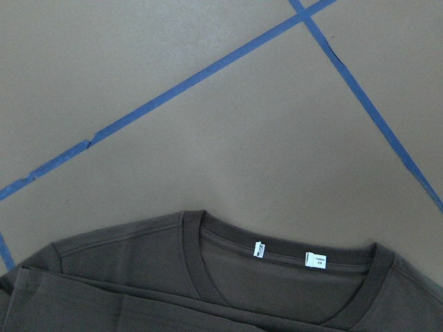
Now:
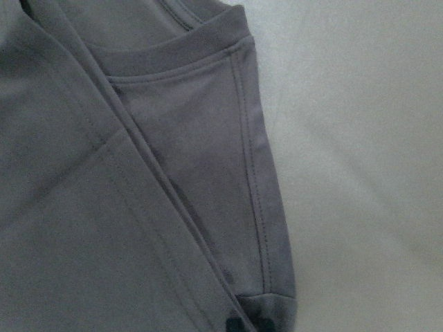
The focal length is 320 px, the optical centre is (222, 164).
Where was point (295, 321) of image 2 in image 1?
out of view
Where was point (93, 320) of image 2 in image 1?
out of view
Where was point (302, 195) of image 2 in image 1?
out of view
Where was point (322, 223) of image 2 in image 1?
out of view
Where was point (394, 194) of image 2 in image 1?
out of view
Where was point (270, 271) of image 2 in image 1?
out of view
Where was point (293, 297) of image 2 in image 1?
out of view
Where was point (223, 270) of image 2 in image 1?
out of view
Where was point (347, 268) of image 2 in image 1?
out of view
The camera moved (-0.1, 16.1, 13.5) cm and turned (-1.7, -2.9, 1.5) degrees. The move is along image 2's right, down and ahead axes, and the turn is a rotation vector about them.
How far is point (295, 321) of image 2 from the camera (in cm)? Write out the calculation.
In image 1: out of view, so can't triangulate
Depth by eye ≈ 15.5 cm
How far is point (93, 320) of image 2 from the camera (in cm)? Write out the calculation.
In image 1: out of view, so can't triangulate
Depth by eye ≈ 16.5 cm
